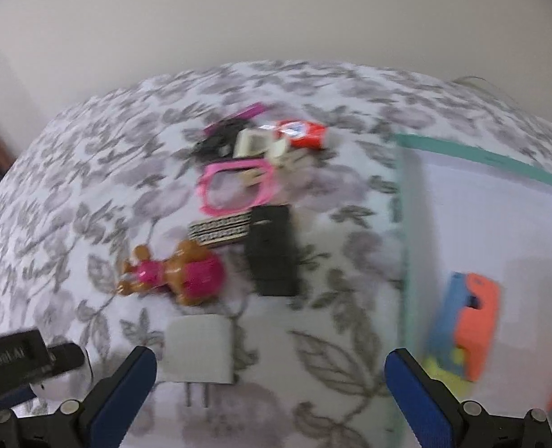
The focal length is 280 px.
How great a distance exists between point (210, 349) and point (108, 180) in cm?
26.2

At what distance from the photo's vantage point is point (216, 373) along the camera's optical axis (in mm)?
137

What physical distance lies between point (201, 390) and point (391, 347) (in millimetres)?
128

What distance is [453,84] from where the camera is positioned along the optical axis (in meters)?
0.341

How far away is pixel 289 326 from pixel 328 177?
135mm

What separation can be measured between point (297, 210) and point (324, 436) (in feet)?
0.553

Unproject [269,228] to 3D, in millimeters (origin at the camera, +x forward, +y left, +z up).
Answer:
(158, 4, -3)

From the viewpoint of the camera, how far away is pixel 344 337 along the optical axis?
0.532ft

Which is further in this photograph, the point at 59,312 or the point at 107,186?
the point at 107,186

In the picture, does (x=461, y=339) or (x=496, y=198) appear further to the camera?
(x=496, y=198)

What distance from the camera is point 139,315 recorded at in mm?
189

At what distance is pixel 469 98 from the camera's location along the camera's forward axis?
31.5cm

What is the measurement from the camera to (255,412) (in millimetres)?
141

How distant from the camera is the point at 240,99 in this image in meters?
0.352

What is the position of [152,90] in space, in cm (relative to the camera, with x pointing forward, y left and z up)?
(44.6, 22.7, 26.3)

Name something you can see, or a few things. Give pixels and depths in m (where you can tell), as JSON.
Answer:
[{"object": "patterned strip", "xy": [221, 230], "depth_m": 0.206}, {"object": "teal-rimmed tray", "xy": [403, 266]}, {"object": "white charger", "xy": [198, 351], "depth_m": 0.144}, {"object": "red packet", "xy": [304, 133], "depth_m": 0.259}, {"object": "black charger", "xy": [273, 257], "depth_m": 0.149}]

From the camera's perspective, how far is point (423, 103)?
30.7 centimetres

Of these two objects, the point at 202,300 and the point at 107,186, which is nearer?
the point at 202,300
